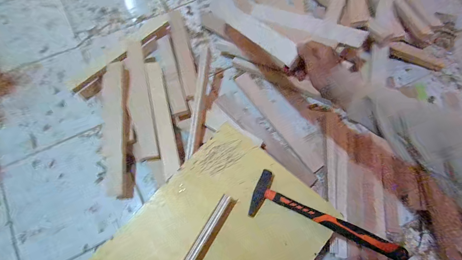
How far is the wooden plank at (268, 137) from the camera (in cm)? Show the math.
Endpoints: (220, 96), (312, 186)
Real span ≈ 34.7 cm
Apparent span = sqrt((312 - 220)^2 + (186 - 96)^2) = 129 px
Focal length ≈ 230 px
Distance = focal length * real span / apparent span = 230 * 34.7 / 129 = 61.9 cm
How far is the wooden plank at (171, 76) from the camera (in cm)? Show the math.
Endpoints: (161, 37), (182, 118)
Real span ≈ 23.3 cm
Apparent span = sqrt((182 - 161)^2 + (118 - 37)^2) = 84 px
Distance = focal length * real span / apparent span = 230 * 23.3 / 84 = 63.8 cm
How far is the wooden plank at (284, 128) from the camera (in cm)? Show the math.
Endpoints: (240, 75), (320, 169)
Real span ≈ 34.0 cm
Apparent span = sqrt((320 - 240)^2 + (169 - 75)^2) = 123 px
Distance = focal length * real span / apparent span = 230 * 34.0 / 123 = 63.6 cm
